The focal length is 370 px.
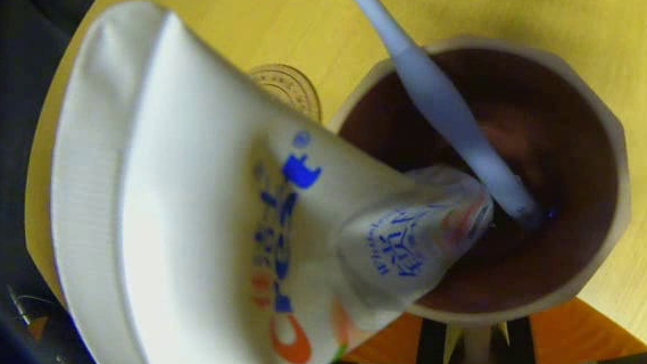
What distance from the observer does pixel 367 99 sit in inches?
3.91

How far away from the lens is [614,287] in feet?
0.474

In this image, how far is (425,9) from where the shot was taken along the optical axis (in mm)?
204

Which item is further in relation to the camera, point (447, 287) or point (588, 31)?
point (588, 31)

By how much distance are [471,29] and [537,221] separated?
6.02 inches

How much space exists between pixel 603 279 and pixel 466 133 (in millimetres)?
140

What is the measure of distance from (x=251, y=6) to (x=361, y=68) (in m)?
0.131

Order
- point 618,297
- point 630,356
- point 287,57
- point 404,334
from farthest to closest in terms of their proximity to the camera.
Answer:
point 287,57 > point 618,297 > point 404,334 > point 630,356

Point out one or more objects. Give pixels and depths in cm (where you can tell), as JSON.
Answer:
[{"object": "cup", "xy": [613, 171]}, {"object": "coaster", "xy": [293, 87], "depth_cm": 24.1}, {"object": "toothbrush", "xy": [379, 17]}, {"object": "toothpaste", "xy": [197, 217]}]

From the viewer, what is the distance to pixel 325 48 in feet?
0.767

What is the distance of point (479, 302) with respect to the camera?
8.2cm

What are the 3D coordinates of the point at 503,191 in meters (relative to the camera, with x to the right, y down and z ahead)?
(0.052, 0.004, 0.097)

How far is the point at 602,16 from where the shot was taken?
14.9cm

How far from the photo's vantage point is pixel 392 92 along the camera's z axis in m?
0.098

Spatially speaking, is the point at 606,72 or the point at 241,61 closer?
the point at 606,72

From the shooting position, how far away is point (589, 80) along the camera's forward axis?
15.4 cm

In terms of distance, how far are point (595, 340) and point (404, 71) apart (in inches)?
3.93

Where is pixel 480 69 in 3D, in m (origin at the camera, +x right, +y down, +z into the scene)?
(0.041, -0.034, 0.087)
